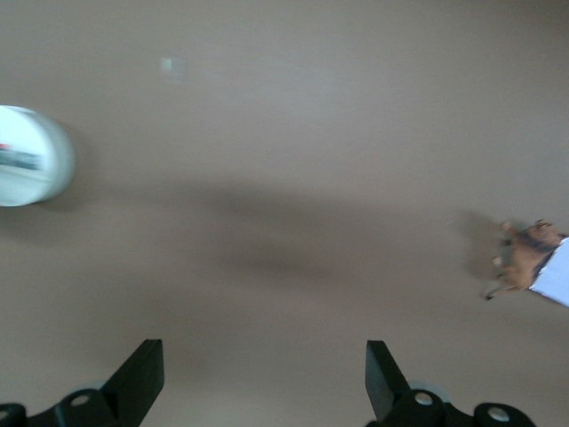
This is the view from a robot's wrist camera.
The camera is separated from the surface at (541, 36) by 0.400 metres.
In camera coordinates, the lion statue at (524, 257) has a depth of 0.416 metres.
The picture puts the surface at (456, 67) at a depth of 0.408 metres.
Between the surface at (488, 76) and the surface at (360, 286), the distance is 0.306 metres.
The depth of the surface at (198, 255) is 0.465 metres.
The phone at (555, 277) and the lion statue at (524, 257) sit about 0.092 metres from each other.
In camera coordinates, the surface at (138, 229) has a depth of 0.456 metres.
